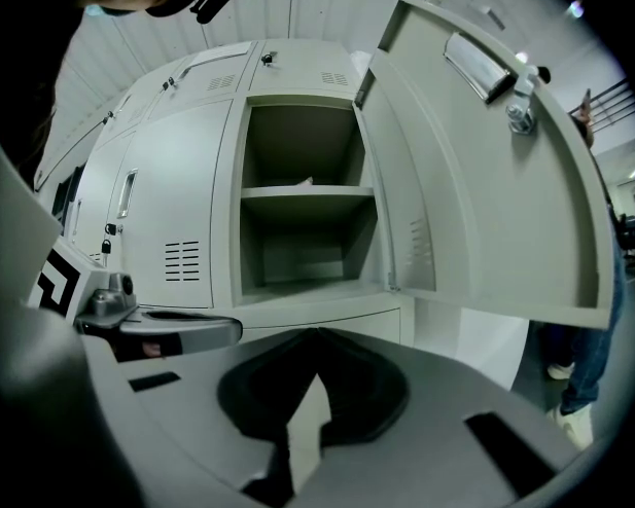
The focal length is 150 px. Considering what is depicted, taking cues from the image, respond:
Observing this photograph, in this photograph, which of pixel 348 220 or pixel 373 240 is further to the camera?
pixel 348 220

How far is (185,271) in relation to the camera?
19.3cm

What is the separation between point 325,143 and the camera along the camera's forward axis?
1.432ft

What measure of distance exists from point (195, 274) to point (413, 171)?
1.115 ft

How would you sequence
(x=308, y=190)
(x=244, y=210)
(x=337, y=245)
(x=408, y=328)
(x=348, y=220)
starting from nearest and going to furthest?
(x=408, y=328), (x=308, y=190), (x=244, y=210), (x=348, y=220), (x=337, y=245)

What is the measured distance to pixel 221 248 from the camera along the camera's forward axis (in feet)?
0.672

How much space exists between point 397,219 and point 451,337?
221 millimetres

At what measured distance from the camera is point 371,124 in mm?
250

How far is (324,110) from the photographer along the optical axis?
298 millimetres

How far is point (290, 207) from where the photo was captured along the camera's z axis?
34.9cm

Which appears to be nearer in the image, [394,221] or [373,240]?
[394,221]

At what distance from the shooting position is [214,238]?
204 mm

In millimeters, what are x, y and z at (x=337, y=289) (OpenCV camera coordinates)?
(42, 77, 329)

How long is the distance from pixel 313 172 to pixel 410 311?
0.607m

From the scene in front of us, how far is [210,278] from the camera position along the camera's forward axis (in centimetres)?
20.0

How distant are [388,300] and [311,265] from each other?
16.68 inches

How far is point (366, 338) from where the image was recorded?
3.42 inches

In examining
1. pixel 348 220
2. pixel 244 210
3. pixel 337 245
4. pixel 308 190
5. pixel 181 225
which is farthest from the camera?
pixel 337 245

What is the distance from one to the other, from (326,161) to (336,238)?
12.16 inches

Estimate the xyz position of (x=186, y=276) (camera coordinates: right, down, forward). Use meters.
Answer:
(-0.197, 0.034, 0.193)

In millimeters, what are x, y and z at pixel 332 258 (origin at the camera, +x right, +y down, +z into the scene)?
(64, 19, 646)

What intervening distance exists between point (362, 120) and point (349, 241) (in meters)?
0.370

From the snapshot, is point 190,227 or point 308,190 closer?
point 190,227
